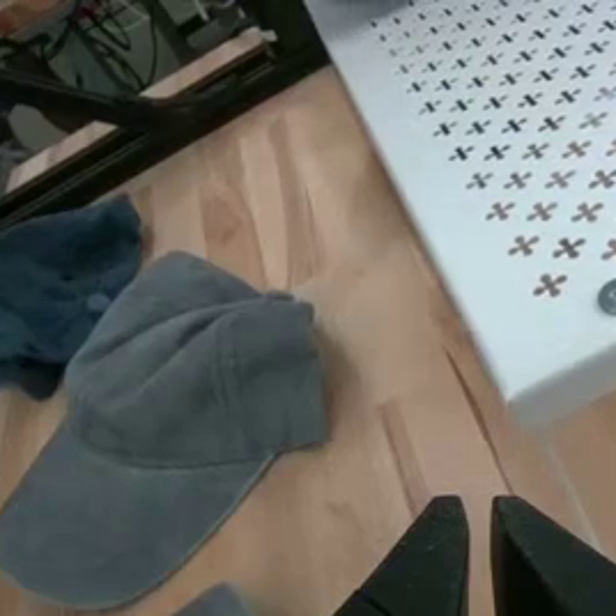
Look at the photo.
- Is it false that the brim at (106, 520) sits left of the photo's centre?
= no
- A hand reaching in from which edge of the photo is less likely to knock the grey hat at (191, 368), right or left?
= right
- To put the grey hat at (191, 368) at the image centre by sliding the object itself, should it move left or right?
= right
